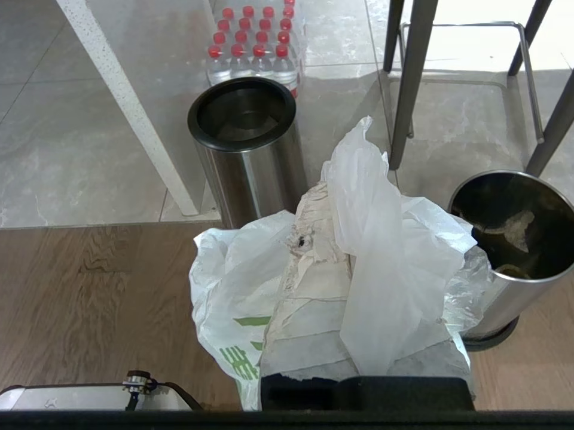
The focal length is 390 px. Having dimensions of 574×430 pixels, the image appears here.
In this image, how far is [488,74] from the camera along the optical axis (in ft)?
3.942

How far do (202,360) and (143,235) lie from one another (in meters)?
0.362

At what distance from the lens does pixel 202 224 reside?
38.77 inches

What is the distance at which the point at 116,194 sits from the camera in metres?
1.062

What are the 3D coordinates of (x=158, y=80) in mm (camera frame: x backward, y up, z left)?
(-773, 265, 254)

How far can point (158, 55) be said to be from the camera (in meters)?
0.782

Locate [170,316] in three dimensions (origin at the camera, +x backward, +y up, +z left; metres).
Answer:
(-0.853, -0.222, 0.254)

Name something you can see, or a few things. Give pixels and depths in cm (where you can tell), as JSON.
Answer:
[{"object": "steel bin", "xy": [517, 257], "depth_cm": 68.2}, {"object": "trash bag", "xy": [391, 257]}]

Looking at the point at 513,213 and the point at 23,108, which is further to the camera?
the point at 23,108

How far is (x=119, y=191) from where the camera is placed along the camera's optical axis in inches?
42.00

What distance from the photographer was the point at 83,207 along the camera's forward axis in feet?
3.443

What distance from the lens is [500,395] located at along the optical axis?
0.696 m

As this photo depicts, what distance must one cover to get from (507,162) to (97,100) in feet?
4.207

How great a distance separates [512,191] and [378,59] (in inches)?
32.83

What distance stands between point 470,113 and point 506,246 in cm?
56.8

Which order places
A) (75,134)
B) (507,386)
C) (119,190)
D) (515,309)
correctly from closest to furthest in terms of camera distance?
(515,309), (507,386), (119,190), (75,134)

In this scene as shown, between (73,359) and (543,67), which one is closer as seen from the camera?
(73,359)

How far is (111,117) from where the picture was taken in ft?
4.090
